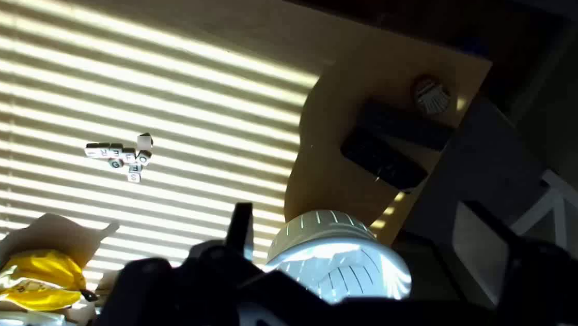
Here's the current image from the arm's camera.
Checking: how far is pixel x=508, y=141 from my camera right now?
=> 1.264 meters
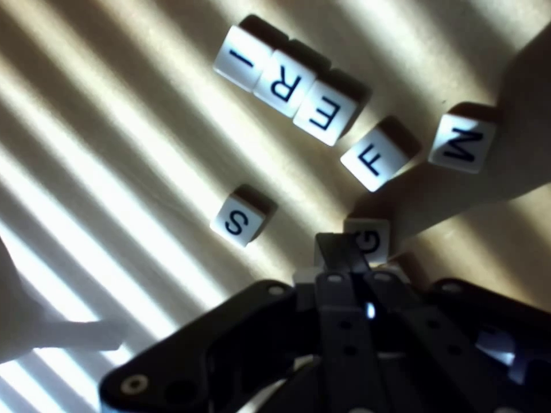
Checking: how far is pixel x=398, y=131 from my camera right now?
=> 0.161 meters
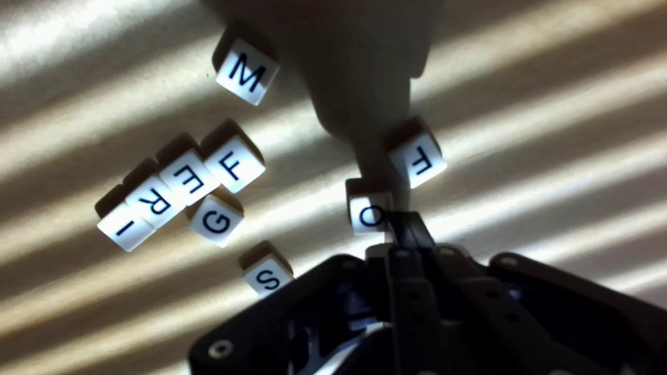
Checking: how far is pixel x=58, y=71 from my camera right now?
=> 0.146 meters
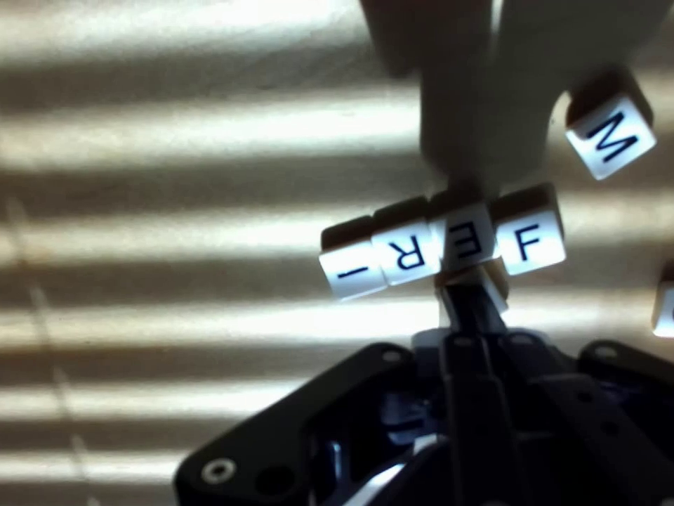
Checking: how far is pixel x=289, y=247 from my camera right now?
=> 0.173 meters
